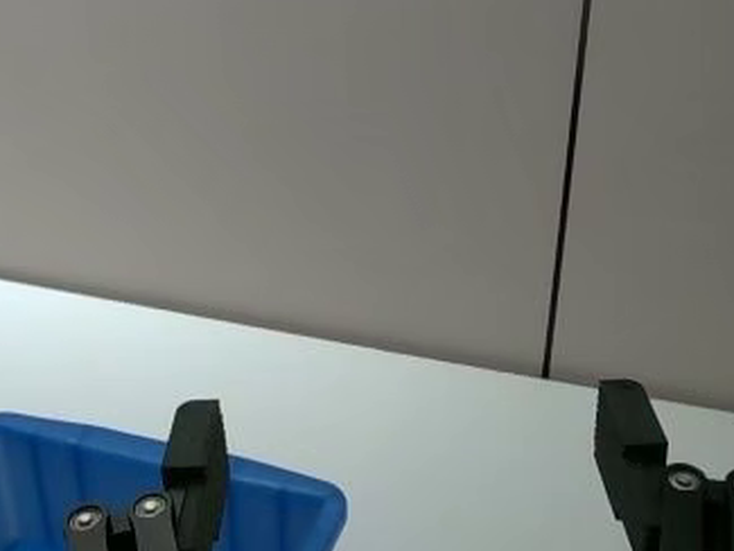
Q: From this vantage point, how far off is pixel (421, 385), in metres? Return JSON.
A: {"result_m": 0.565}
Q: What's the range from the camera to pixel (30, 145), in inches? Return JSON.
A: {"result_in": 24.3}
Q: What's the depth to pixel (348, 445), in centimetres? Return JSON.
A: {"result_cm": 51.6}
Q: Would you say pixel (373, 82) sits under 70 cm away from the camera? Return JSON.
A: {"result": true}
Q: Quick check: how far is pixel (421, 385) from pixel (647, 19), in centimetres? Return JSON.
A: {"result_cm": 25.7}
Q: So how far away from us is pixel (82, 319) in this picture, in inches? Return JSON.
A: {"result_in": 24.4}
